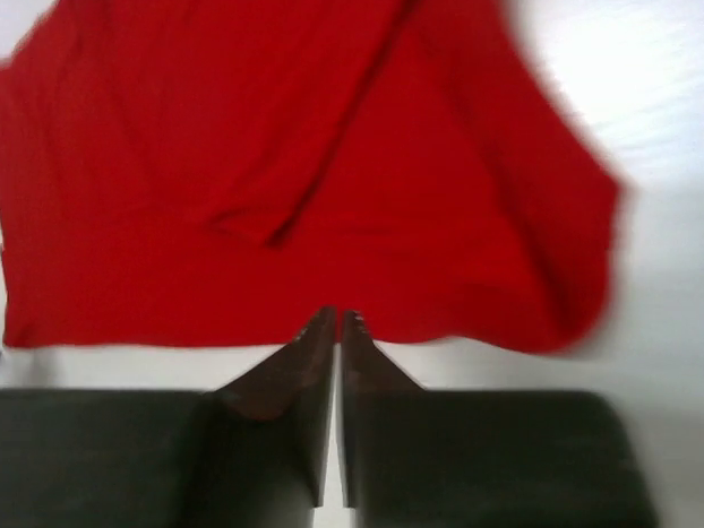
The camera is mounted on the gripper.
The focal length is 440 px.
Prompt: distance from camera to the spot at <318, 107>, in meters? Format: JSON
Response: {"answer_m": 0.229}

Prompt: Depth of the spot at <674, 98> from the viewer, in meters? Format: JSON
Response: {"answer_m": 0.151}

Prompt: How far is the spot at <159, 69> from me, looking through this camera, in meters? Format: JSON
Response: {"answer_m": 0.310}

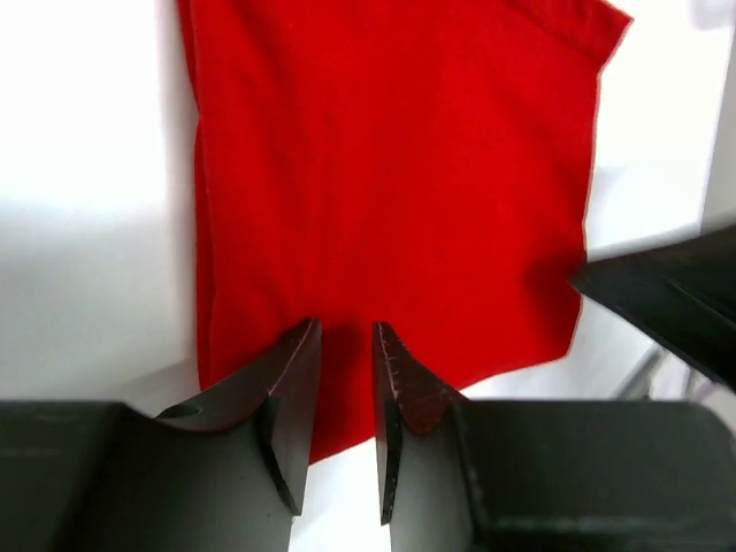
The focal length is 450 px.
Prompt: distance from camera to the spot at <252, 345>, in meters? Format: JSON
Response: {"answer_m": 0.136}

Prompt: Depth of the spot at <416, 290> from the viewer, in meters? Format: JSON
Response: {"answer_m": 0.183}

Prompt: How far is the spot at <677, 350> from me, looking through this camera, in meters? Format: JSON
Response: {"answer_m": 0.204}

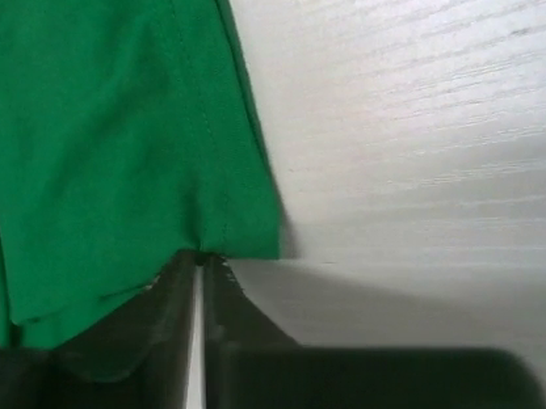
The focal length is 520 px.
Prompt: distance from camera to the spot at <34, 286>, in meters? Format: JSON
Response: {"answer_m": 0.195}

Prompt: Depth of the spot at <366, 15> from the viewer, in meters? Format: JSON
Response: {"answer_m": 0.122}

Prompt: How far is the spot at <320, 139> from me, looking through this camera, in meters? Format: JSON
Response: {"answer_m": 0.136}

